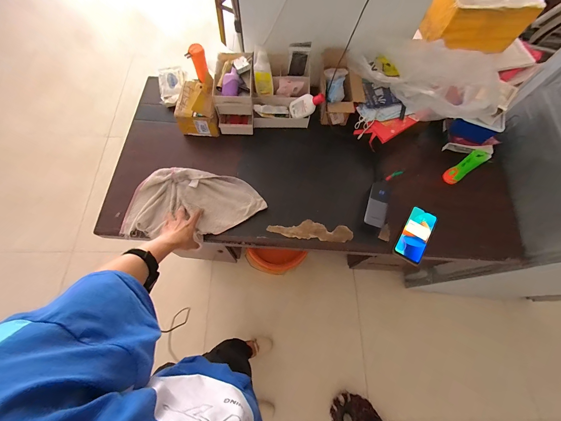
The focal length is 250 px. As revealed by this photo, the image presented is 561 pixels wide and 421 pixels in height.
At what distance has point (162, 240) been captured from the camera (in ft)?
1.732

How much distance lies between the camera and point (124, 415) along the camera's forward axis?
0.195 m

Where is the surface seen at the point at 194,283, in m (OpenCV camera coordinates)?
(-0.438, 0.369, 1.254)

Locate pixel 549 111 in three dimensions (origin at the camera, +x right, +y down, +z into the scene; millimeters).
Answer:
(713, -263, 655)

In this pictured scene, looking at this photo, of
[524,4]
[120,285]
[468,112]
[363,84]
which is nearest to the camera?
[120,285]

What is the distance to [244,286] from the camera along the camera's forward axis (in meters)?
1.365

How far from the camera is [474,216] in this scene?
76.8 cm

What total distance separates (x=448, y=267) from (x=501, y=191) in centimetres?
43.4

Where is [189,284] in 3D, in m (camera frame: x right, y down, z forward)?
(-0.458, 0.374, 1.240)

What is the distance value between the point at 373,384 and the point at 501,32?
1.587 metres

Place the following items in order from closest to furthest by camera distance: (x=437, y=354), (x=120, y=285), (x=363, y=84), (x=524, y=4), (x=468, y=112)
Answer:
(x=120, y=285), (x=468, y=112), (x=363, y=84), (x=524, y=4), (x=437, y=354)

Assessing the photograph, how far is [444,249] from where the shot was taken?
2.656 feet

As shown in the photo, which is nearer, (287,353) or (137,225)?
(137,225)

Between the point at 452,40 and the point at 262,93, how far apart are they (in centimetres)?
91.8

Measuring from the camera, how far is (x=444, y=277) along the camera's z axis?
3.446 feet

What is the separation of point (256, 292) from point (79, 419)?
49.03 inches

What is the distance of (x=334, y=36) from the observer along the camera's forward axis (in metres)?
0.728

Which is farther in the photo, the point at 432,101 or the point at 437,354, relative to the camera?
the point at 437,354

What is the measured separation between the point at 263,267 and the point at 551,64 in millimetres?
1129

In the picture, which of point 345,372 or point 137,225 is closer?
point 137,225

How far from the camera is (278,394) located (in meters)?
1.158

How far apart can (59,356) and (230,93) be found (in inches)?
27.51

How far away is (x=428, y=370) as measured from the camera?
44.25 inches
